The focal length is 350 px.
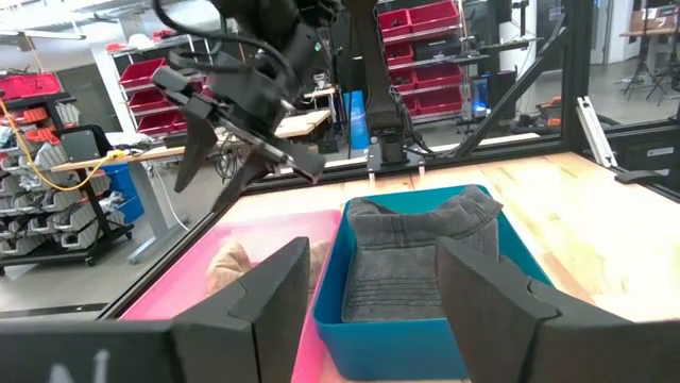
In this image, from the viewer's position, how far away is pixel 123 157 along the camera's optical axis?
214.4 cm

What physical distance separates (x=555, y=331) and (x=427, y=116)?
3677 mm

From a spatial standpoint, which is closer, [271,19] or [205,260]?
[271,19]

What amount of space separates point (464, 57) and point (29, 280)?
4222 mm

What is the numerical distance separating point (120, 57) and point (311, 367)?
5.248 m

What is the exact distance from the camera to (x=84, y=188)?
260.7 centimetres

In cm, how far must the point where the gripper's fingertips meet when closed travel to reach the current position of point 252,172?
25.7

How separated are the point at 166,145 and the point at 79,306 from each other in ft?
3.833

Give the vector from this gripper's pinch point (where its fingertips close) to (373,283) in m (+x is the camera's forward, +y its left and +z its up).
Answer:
(0.225, -0.020, -0.067)

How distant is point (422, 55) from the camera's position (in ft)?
11.555

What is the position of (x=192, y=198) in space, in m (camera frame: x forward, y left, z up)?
(3.402, 1.488, -0.038)

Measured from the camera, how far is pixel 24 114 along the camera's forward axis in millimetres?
2245

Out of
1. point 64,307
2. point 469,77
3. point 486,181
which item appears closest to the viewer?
point 486,181

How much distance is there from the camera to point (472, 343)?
3.26 inches

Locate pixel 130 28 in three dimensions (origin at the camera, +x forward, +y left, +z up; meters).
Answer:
(4.366, 2.730, 2.133)

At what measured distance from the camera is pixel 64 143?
228.9 centimetres

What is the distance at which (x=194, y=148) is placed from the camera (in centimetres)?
33.4

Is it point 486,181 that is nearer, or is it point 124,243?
point 486,181

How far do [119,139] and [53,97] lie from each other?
0.538 m

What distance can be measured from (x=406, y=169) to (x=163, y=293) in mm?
525

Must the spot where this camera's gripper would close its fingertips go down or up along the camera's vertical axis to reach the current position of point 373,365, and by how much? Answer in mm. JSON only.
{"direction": "down", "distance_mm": 122}

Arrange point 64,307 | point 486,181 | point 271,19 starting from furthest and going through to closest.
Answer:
1. point 64,307
2. point 486,181
3. point 271,19

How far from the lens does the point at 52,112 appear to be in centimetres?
236.3

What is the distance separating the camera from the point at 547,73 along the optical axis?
2.475 ft

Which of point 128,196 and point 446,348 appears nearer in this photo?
point 446,348

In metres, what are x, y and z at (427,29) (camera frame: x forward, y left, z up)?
(3.467, -0.858, 1.673)

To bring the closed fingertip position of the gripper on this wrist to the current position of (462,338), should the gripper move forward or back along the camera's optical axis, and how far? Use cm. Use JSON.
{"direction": "back", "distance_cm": 2.2}
